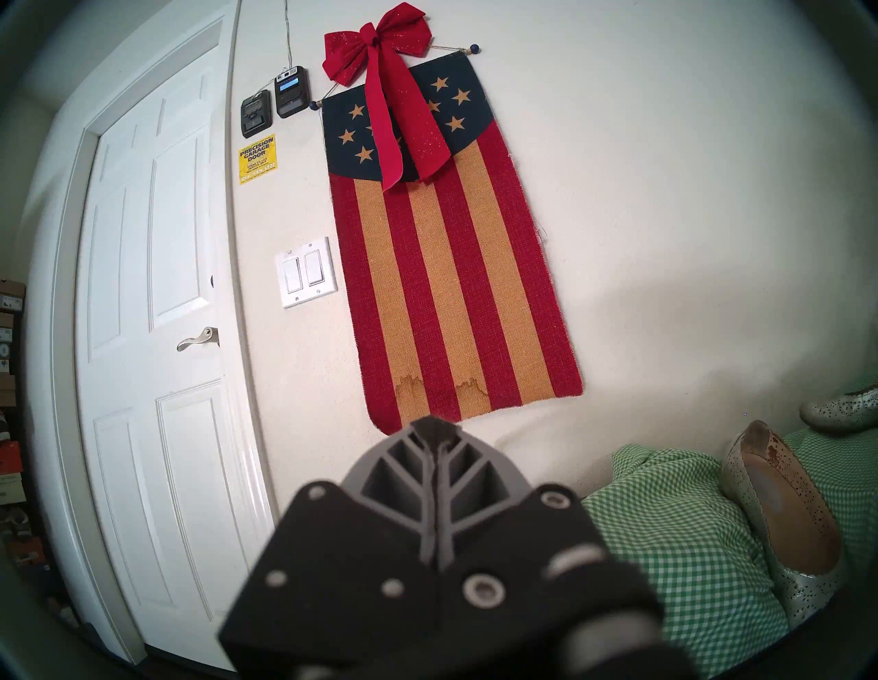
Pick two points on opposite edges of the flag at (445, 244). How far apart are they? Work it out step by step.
True size: about 34.2 cm
Opposite edges: (344, 275), (532, 218)
Size in the image = sqrt((532 - 344)^2 + (275 - 218)^2) = 196 px
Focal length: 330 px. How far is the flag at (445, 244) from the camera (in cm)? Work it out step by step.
Depth = focal length * true size / size in the image = 330 * 34.2 / 196 = 57.6 cm
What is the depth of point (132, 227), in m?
0.861
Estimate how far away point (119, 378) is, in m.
0.818
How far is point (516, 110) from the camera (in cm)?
58.9
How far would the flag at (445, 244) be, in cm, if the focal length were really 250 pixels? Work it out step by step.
Depth = focal length * true size / size in the image = 250 * 34.2 / 196 = 43.6 cm
